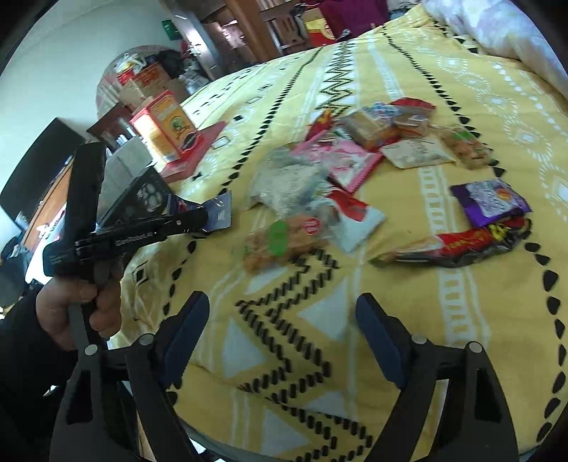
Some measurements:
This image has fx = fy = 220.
Query: How far is pixel (262, 232) from me, looking through this camera? Roughly is fine. Tell me briefly.
Result: 20 cm or so.
Query: Compared with pixel (370, 133), is pixel (262, 377) farther from the camera?
Result: no
Query: Are the camera and pixel (401, 316) less than 20 cm apart?
Result: yes
Query: Need depth of pixel (280, 231) from the camera. Roughly is fine. Tell me briefly.
Result: 19 cm from the camera.
